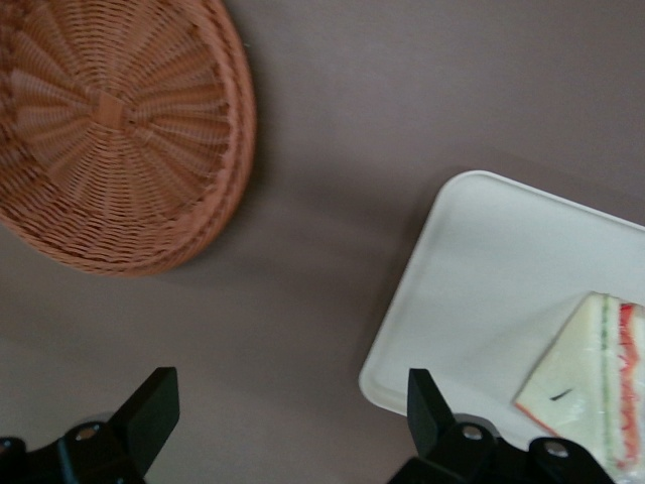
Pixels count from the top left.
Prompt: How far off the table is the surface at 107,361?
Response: About 0.0 cm.

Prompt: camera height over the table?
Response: About 36.0 cm.

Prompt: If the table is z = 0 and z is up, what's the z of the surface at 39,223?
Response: About 3.9 cm.

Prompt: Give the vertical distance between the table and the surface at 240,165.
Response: About 5.7 cm.

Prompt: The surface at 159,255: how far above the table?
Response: About 5.4 cm.

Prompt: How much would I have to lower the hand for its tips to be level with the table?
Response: About 22.5 cm.

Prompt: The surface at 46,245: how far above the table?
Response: About 5.2 cm.

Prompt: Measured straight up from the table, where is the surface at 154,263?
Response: About 5.4 cm.

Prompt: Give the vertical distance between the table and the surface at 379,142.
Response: About 0.0 cm.

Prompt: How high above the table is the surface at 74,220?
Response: About 2.1 cm.

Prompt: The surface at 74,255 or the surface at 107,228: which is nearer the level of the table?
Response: The surface at 107,228.

